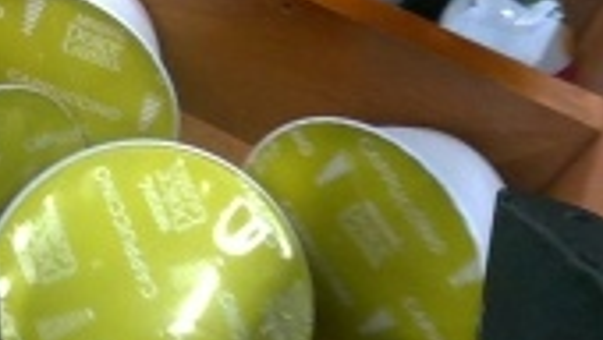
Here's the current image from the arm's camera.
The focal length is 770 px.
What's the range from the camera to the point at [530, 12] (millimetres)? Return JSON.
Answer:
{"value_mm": 179}
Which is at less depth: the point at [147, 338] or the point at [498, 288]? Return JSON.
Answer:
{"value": "point at [498, 288]"}
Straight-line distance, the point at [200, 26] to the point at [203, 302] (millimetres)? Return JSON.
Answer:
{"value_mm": 64}
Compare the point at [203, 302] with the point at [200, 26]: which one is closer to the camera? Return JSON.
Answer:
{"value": "point at [203, 302]"}
